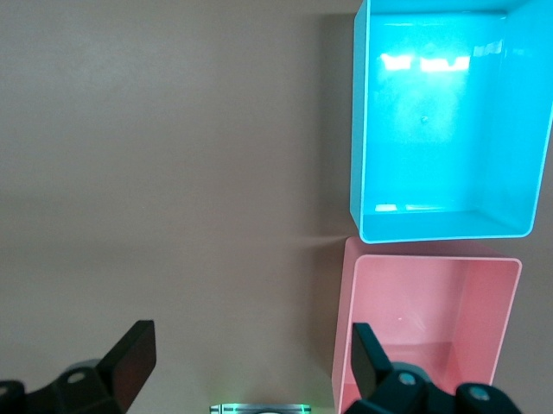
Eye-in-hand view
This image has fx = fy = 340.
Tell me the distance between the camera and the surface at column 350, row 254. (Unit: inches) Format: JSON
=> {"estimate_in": 20.2}
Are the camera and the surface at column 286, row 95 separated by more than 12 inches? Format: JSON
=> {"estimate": true}
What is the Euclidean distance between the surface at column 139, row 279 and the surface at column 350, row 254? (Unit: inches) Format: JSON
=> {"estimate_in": 13.7}
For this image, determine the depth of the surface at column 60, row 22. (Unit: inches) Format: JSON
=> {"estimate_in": 17.7}
